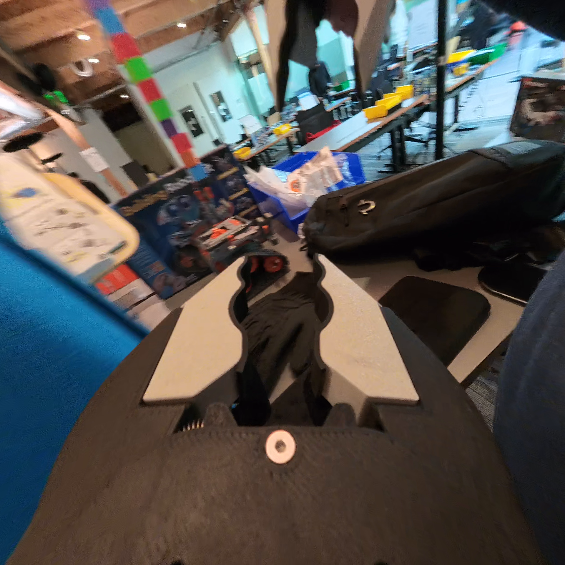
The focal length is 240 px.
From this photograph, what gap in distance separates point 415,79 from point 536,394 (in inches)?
132.17

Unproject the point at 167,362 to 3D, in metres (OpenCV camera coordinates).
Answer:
(-0.035, 0.024, 0.071)

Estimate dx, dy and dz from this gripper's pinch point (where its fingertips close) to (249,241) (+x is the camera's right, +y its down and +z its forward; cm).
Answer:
(-5.9, -5.9, 27.5)

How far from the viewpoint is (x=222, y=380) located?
0.219ft

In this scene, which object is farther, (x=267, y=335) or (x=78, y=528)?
(x=267, y=335)

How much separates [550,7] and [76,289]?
0.438m

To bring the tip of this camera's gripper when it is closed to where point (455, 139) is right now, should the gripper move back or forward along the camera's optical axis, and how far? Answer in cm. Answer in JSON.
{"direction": "forward", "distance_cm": 277.0}

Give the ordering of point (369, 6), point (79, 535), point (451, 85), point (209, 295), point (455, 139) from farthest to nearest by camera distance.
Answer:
1. point (455, 139)
2. point (451, 85)
3. point (369, 6)
4. point (209, 295)
5. point (79, 535)

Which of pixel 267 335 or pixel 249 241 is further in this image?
pixel 249 241

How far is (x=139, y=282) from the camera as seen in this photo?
0.730 m

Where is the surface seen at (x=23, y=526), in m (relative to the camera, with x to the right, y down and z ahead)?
(-0.121, 0.114, 0.111)

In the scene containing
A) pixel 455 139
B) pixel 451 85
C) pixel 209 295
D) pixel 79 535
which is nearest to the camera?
pixel 79 535

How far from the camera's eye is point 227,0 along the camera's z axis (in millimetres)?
4811

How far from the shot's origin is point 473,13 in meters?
3.169

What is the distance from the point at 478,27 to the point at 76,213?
17.676 ft

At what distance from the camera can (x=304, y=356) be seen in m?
0.297

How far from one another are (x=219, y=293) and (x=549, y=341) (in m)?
0.199

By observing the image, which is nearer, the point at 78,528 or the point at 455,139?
the point at 78,528

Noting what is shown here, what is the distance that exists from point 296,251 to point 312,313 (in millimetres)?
217

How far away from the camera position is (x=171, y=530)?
0.128ft

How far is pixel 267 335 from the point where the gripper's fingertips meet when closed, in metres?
0.200

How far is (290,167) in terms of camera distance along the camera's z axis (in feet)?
2.466

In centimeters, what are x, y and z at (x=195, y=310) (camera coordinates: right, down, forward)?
(-3.3, 1.1, 9.1)

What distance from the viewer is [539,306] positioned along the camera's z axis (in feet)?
0.548

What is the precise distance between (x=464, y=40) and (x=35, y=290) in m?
4.902

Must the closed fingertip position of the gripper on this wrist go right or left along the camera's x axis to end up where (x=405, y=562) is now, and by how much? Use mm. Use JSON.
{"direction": "right", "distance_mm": 19}

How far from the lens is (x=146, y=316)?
0.547 m
